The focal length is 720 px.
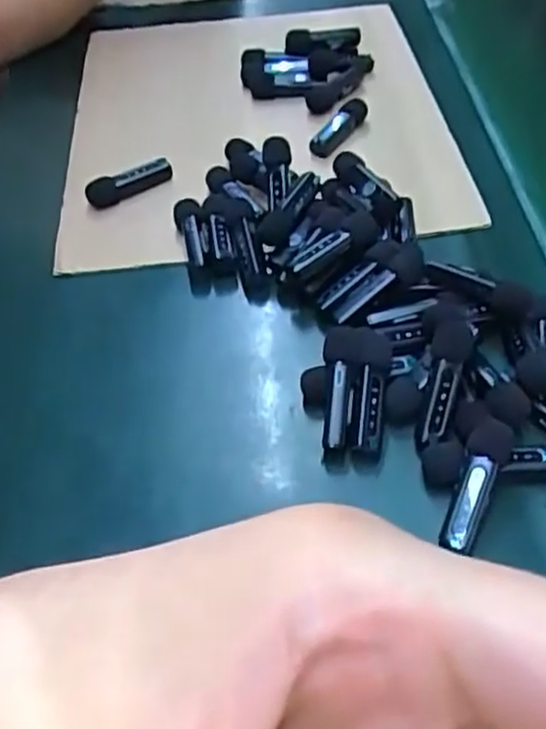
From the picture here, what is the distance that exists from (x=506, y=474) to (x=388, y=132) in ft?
1.11

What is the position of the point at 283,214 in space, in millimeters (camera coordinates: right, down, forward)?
(7, -97, 465)

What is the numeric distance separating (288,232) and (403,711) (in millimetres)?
410

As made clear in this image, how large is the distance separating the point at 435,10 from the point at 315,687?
790 mm

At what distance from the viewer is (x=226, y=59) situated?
69.9 centimetres

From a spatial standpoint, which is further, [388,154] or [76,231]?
[388,154]

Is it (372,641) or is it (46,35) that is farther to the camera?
(46,35)

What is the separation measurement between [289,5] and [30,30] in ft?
0.86

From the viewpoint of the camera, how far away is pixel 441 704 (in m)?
0.08

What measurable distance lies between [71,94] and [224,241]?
0.28m

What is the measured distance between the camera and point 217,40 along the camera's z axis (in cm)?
70.6

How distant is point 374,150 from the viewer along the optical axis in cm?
59.0

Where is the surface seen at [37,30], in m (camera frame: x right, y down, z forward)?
(-0.232, -0.328, 0.707)

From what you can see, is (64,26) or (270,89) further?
(64,26)

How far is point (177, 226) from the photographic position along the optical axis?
1.594 feet

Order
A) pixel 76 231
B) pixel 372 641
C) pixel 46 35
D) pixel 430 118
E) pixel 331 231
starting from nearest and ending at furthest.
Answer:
pixel 372 641, pixel 331 231, pixel 76 231, pixel 430 118, pixel 46 35

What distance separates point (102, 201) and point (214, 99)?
0.25 metres

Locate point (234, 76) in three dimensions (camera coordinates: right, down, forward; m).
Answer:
(-0.037, -0.284, 0.704)

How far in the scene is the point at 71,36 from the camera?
2.315 ft

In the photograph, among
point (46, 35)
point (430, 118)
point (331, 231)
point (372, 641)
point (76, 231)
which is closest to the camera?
point (372, 641)

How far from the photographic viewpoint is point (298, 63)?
0.60 meters

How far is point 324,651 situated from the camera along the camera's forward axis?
0.260 ft

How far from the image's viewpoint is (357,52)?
0.62 metres
